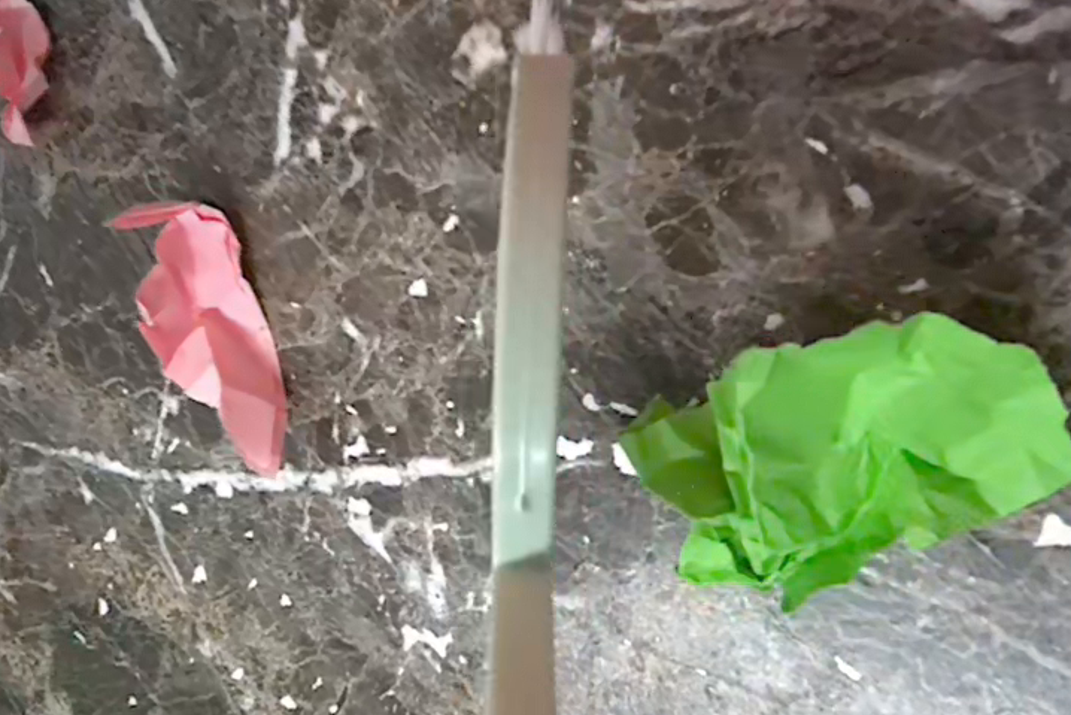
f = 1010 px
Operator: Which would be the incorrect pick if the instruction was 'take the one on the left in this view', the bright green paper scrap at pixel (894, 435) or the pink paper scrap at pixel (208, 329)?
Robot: the bright green paper scrap
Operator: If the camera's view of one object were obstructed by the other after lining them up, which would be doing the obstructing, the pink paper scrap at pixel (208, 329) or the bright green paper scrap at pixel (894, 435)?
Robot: the bright green paper scrap
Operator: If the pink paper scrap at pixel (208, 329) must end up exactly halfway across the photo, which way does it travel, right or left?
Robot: right
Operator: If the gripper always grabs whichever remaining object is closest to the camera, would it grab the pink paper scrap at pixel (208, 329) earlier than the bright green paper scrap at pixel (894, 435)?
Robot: no
